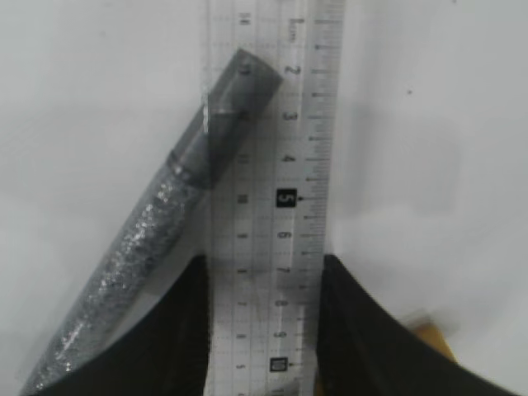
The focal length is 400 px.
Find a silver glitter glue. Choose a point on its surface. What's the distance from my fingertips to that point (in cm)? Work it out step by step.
Where the fingertips would meet: pixel (261, 267), depth ≈ 12.1 cm
Silver glitter glue: pixel (157, 222), depth ≈ 10.1 cm
Forward = object depth − fingertip depth = 10.1 − 12.1 = -2.0 cm
Right of the fingertips ≈ -2.6 cm
Down from the fingertips ≈ -1.5 cm
Straight-line distance = √(forward² + right² + down²) = √((-2.0)² + (-2.6)² + (-1.5)²) = 3.6 cm
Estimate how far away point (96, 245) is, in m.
0.115
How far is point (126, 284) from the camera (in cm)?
10.7
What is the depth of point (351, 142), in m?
0.106
